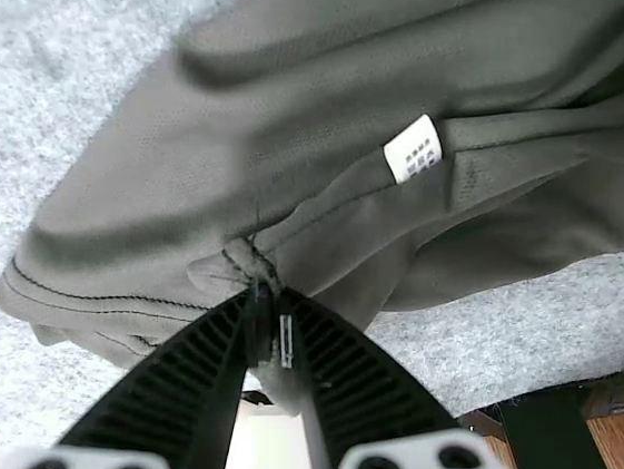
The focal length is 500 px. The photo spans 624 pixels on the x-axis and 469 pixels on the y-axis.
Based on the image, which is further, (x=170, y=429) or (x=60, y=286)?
(x=60, y=286)

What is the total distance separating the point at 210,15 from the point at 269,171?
0.048 meters

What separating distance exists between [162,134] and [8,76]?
4.8cm

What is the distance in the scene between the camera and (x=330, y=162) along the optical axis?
158 millimetres

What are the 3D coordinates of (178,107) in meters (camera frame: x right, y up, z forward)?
(-0.040, 0.038, 0.149)

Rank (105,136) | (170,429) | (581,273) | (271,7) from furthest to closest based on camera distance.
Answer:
1. (581,273)
2. (105,136)
3. (271,7)
4. (170,429)

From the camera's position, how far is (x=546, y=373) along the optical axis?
0.813 ft

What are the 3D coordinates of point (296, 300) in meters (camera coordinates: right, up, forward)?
(-0.004, -0.017, 0.129)

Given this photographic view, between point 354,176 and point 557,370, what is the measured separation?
157 mm

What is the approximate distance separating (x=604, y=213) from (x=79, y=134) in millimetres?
179

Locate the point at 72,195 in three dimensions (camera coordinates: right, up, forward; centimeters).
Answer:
(-8.1, 1.3, 17.0)

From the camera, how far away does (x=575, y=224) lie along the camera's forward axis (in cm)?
17.9

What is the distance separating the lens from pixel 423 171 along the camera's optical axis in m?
0.159

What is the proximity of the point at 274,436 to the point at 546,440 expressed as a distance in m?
0.127

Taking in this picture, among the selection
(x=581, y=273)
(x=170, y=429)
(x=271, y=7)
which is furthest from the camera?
(x=581, y=273)

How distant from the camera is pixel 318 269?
0.530ft

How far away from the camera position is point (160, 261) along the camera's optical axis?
0.175 metres

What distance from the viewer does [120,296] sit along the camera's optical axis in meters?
0.187

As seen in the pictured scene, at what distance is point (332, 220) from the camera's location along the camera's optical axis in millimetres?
162

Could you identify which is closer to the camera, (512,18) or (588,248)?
(512,18)

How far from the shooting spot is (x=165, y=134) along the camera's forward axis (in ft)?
0.512

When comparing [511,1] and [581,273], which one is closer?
[511,1]

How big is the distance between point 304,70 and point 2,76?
91mm
